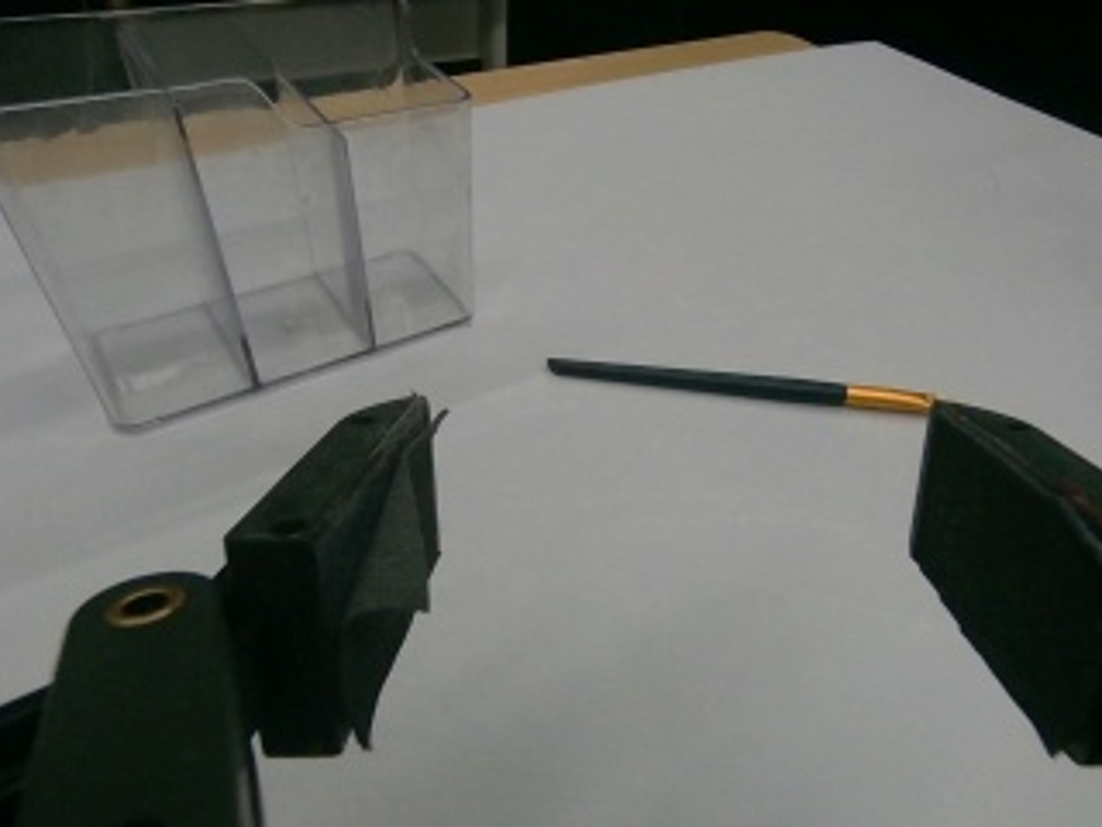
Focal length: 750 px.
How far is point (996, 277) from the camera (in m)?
0.355
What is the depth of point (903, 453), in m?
0.262
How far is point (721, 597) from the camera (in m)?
0.209
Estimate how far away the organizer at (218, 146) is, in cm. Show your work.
Real size ~ 12.8 cm
Opposite edges: (15, 234), (461, 91)
Size in the image = sqrt((461 - 15)**2 + (234 - 91)**2) = 468 px
Distance = focal length * real size / size in the image = 750 * 12.8 / 468 = 20.5 cm
